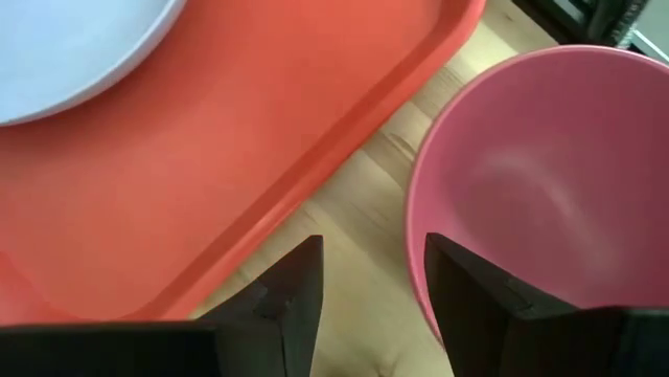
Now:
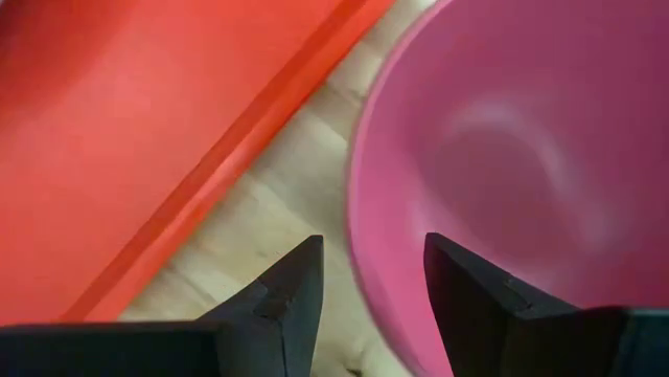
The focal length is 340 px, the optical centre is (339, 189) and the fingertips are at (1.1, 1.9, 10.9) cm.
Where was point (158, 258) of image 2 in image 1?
[229, 266]
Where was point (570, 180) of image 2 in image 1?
[579, 217]
